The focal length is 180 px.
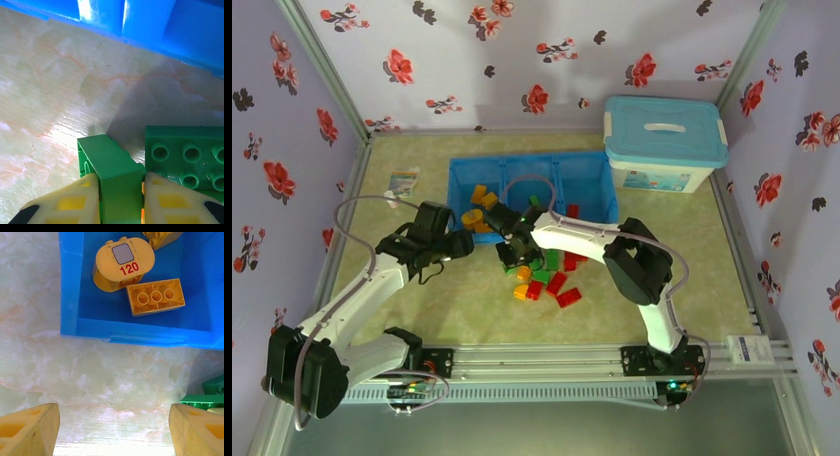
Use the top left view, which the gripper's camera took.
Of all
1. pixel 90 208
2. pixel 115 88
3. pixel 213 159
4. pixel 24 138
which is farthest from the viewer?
pixel 24 138

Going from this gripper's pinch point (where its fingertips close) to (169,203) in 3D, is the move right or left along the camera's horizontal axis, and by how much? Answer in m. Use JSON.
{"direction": "right", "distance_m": 0.018}

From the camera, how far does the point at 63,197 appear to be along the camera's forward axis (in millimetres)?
71

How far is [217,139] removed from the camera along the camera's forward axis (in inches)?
3.59

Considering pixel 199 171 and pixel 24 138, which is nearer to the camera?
pixel 199 171

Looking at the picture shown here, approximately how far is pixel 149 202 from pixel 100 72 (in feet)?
0.26

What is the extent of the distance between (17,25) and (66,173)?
106mm

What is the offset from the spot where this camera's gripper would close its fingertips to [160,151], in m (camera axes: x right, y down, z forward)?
(0.021, -0.015, 0.004)

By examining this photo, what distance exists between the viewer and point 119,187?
3.03 inches

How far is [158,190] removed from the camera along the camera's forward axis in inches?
2.82

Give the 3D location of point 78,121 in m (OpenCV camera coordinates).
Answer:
(-0.022, 0.006, 0.124)

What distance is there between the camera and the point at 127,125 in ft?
0.39

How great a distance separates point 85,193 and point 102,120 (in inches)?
2.20

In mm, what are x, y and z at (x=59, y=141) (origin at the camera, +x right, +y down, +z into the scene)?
(-37, 21, 130)

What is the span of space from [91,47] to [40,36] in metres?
0.03

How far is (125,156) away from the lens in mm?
91

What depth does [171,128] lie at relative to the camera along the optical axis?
0.11 metres

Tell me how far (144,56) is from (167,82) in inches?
0.81

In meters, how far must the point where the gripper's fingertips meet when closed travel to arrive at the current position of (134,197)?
0.01

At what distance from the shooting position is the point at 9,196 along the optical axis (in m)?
0.15

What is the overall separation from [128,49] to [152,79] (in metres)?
0.02

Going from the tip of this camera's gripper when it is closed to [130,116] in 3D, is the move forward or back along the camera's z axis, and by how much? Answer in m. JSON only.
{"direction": "forward", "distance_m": 0.024}

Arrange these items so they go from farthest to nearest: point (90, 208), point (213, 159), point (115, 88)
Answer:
point (115, 88) > point (213, 159) > point (90, 208)

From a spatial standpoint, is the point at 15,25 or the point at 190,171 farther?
the point at 15,25

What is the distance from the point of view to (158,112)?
0.11 m

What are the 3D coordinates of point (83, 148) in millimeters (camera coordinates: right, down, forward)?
(-16, 20, 102)

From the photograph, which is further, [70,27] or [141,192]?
[70,27]
